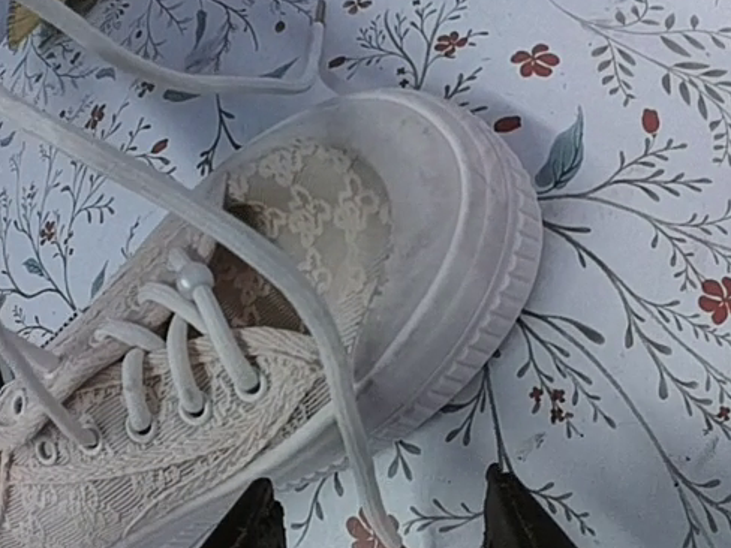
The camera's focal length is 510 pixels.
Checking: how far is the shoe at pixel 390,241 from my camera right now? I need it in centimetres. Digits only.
11.2

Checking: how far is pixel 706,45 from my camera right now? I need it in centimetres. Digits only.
14.0

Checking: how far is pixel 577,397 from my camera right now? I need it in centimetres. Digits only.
13.1

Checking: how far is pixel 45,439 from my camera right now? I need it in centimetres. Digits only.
11.3

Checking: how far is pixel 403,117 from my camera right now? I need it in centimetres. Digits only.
11.9

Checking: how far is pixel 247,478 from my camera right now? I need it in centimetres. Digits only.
11.7

